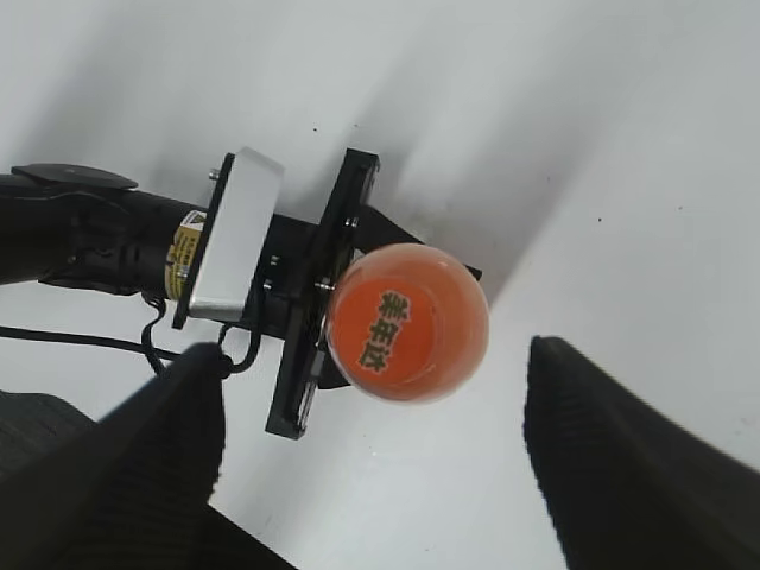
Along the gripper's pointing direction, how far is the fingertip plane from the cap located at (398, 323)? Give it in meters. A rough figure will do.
0.03 m.
